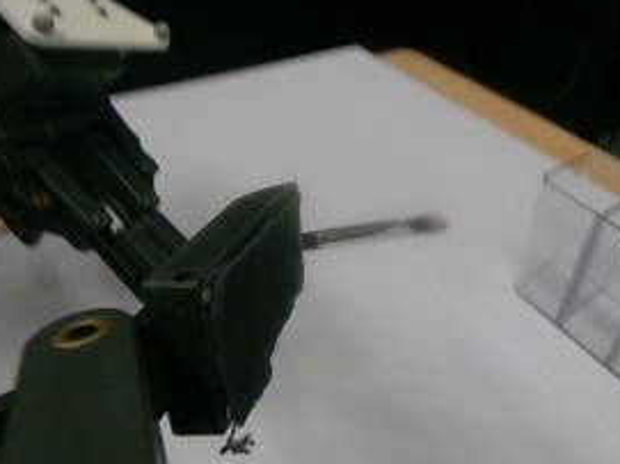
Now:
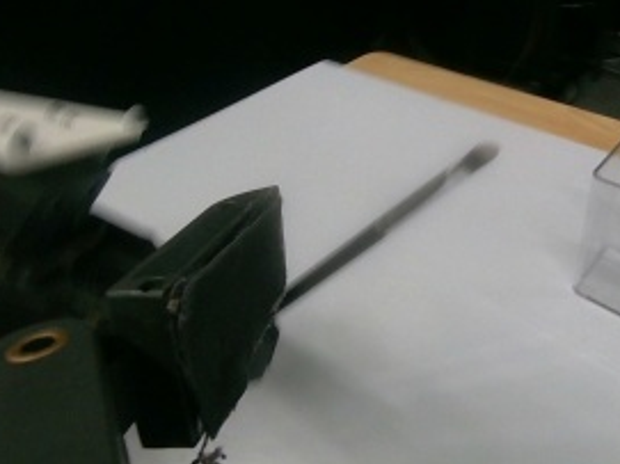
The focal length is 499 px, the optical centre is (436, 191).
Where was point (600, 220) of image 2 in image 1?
[544, 223]
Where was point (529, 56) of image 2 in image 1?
[569, 94]
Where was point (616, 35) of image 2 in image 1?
out of view
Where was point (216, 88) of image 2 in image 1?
[263, 57]
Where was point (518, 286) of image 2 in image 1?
[465, 275]
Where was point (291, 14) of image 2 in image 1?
[349, 6]
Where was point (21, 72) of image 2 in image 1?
hidden
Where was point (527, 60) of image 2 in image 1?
[566, 98]
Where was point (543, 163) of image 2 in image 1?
[527, 177]
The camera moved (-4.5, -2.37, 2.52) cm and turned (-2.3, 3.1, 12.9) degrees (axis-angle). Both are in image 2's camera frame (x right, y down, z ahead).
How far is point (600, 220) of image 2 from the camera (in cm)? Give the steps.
Same point in image 1: (544, 223)
Lens distortion: small
With the camera's turn undone = (544, 223) rotated by (2.3, -3.1, -12.9) degrees = (518, 181)
Disparity in x = 518 - 600 = -82 px
Pixels from centre = 518 - 436 = 82 px
Depth = (focal length × move right - pixels from centre × move ahead) / disparity = (499 × (-4.5) - 82 × 2.52) / (-82) = (-2245.5 - 206.64) / (-82) = -2452.14 / (-82) = 29.9 cm
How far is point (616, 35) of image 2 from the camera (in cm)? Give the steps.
Same point in image 1: out of view, so can't triangulate
Depth by eye ≈ 224.0 cm
